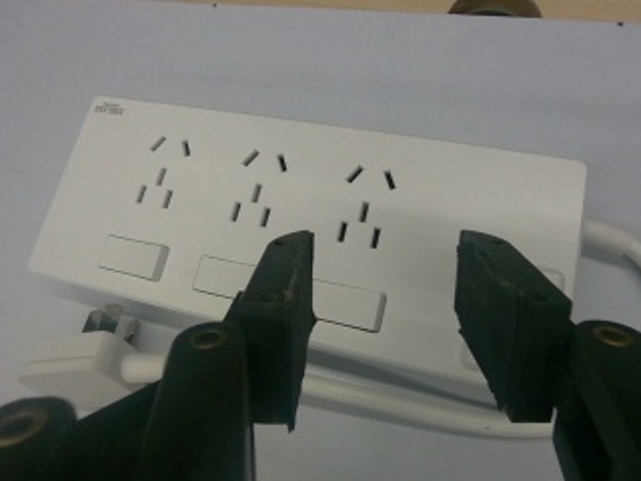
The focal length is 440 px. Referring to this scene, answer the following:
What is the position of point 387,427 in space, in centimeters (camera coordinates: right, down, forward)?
(2.6, 7.1, 16.3)

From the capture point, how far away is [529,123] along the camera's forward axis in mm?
181

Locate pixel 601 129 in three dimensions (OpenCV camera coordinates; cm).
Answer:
(11.7, -4.6, 17.3)

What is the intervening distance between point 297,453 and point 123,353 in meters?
0.077

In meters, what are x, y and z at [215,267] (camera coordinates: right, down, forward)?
(-0.040, 0.010, 0.169)

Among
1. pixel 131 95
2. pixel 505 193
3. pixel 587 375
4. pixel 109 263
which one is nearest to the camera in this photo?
pixel 587 375

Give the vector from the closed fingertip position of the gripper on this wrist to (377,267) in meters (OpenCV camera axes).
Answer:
(0.005, 0.001, 0.043)

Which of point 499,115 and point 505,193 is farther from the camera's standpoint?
point 499,115

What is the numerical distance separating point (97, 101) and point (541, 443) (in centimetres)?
23.4

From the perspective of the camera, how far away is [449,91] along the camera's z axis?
193 millimetres

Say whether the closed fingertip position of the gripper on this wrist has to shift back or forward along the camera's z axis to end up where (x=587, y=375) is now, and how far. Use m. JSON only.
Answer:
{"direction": "back", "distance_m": 0.049}

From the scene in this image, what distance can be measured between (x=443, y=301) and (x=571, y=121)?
0.330 feet

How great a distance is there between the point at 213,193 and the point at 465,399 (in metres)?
0.126

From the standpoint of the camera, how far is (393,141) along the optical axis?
167 mm

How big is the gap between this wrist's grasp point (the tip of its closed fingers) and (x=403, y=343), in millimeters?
45

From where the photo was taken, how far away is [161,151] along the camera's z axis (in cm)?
19.0

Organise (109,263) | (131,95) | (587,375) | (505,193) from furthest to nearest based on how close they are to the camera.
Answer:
(131,95) > (109,263) > (505,193) > (587,375)

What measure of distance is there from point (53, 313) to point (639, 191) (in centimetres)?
26.0

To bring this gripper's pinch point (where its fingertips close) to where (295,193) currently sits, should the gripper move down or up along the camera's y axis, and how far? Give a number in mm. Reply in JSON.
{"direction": "up", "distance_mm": 27}

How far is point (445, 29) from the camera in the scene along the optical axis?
20.2 cm

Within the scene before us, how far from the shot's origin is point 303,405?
0.172 m

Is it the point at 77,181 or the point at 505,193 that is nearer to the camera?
the point at 505,193

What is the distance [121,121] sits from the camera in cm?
19.9

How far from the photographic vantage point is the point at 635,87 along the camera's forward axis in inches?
6.88

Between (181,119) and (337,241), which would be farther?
(181,119)

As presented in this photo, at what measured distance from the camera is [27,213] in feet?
0.746

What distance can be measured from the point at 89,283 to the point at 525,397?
16.8 centimetres
